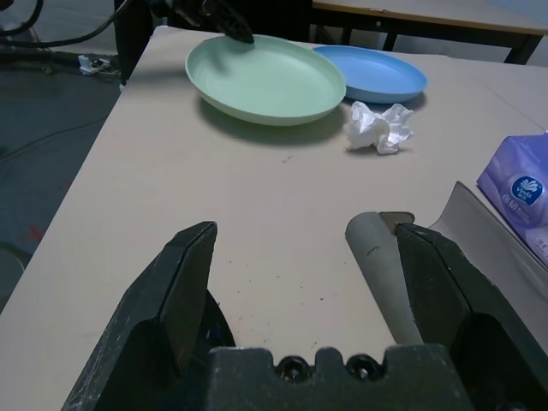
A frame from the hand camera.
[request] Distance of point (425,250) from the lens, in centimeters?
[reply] 9.8 centimeters
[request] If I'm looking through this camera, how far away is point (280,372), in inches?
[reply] 2.3 inches
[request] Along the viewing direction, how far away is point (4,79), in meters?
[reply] 2.034 meters
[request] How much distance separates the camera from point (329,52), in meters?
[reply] 0.545 meters
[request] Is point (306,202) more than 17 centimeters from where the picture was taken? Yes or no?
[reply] yes
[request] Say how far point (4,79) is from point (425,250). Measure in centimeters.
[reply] 270.8 centimeters
